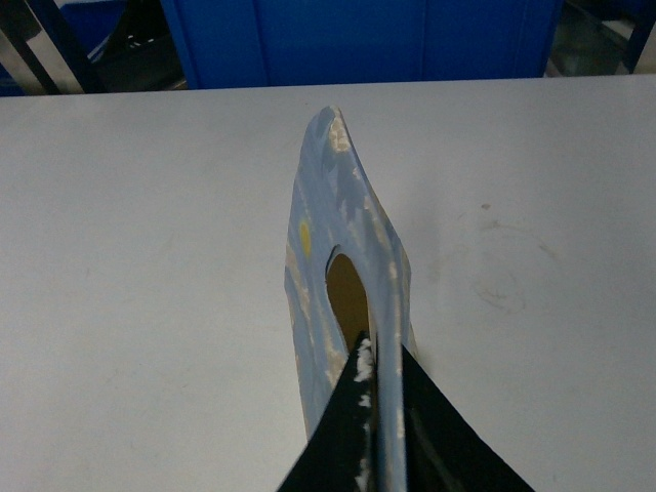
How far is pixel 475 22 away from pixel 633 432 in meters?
0.397

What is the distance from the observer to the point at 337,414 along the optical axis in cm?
7.0

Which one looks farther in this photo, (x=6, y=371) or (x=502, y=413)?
(x=6, y=371)

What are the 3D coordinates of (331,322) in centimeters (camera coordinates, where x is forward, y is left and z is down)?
(12.5, 0.2, 2.1)

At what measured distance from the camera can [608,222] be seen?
271 mm

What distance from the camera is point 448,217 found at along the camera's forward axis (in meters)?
0.290

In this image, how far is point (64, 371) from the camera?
9.82 inches

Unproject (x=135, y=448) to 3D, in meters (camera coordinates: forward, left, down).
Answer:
(0.214, 0.106, 0.103)

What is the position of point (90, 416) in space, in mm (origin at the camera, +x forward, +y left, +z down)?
(229, 138, 92)

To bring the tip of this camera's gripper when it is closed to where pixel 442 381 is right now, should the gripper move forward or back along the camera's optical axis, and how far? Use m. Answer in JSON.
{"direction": "forward", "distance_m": 0.117}

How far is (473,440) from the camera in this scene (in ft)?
0.216

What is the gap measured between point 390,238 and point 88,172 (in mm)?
398

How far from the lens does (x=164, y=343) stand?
9.98 inches

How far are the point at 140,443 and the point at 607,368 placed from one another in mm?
247

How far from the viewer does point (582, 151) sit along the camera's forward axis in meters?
0.318

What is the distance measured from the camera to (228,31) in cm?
47.8

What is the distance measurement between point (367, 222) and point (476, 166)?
0.260 meters

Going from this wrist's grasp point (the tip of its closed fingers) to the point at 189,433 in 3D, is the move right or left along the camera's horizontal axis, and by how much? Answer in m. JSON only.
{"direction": "left", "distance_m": 0.087}

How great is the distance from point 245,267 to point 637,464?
0.785 feet

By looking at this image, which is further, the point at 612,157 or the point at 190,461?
the point at 612,157

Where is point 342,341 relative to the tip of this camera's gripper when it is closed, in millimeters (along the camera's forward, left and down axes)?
(18, 7, 3)

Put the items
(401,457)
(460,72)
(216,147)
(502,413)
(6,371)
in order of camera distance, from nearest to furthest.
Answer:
(401,457), (502,413), (6,371), (216,147), (460,72)

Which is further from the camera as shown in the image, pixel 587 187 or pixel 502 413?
pixel 587 187

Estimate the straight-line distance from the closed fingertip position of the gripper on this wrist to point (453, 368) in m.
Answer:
0.138

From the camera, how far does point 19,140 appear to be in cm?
44.5

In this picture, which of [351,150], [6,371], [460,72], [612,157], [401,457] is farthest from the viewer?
[460,72]

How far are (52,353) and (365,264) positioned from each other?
25.9cm
